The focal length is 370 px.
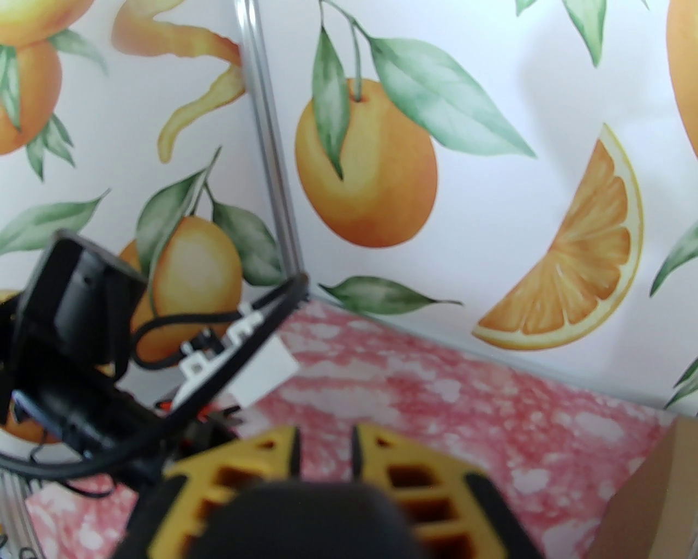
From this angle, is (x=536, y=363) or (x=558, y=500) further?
(x=536, y=363)

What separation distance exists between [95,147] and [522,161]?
0.579 meters

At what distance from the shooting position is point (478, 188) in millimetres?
434

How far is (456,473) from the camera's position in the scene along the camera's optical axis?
0.063m

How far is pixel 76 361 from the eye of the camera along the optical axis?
0.503ft

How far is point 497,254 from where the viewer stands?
0.453 m

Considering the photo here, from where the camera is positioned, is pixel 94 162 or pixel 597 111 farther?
pixel 94 162

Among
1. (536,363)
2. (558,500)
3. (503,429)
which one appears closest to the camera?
(558,500)

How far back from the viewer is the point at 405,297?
0.604 meters

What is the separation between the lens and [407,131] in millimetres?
470

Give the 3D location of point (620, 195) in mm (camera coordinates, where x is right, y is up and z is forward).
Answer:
(334, 77, 299)

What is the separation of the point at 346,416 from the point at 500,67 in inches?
19.04

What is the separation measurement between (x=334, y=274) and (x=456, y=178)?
33.0 cm

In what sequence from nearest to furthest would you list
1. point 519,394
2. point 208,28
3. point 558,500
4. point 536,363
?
point 558,500
point 519,394
point 536,363
point 208,28

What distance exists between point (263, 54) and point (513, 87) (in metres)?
0.435

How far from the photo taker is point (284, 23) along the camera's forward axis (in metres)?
0.509

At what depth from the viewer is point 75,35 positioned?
33.6 cm

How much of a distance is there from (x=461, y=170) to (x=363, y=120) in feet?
0.541

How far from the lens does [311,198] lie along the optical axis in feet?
2.163

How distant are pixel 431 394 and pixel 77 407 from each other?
43.6 cm

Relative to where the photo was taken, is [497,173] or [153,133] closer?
[497,173]

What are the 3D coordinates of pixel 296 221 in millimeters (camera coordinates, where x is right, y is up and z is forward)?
(-61, 80, 715)

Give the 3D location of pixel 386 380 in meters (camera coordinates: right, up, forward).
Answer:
(0.087, -0.171, 0.507)
